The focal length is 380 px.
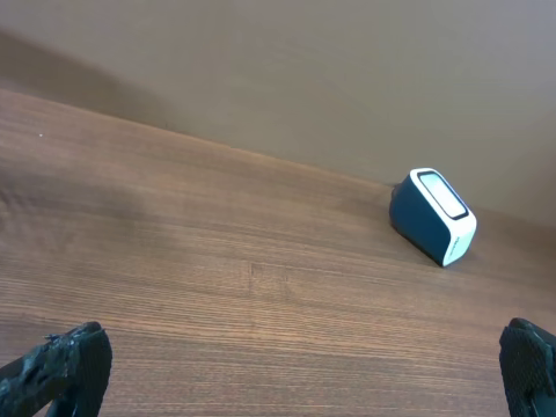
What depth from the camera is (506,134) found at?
0.65m

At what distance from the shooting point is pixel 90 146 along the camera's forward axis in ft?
1.55

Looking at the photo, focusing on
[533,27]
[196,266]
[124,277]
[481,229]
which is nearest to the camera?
[124,277]

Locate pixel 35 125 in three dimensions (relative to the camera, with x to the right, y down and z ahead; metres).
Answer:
(-0.291, -0.100, 0.472)

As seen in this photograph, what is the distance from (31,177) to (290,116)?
14.01 inches

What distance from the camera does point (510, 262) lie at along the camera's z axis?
57.5 centimetres

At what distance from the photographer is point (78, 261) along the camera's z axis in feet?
1.04

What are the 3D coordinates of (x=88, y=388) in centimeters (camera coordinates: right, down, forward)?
(-4.3, 4.1, 8.9)

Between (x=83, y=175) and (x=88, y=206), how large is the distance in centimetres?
5.9

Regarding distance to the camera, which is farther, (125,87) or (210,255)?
(125,87)

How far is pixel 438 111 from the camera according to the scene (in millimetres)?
615

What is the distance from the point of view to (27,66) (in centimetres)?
52.7

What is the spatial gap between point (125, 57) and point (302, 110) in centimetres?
26.2

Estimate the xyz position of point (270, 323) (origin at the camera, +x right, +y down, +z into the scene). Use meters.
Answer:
(-0.006, 0.099, 0.322)

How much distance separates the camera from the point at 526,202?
749mm

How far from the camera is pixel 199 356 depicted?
0.910ft

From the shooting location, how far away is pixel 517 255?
605mm

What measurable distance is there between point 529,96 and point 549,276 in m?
0.31

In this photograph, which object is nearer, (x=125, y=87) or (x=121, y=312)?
(x=121, y=312)

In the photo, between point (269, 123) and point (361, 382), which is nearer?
point (361, 382)

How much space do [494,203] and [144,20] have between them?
0.71 m

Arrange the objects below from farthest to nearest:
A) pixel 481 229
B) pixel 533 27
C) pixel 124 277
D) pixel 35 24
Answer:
pixel 481 229 → pixel 533 27 → pixel 35 24 → pixel 124 277

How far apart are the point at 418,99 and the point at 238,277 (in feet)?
1.43
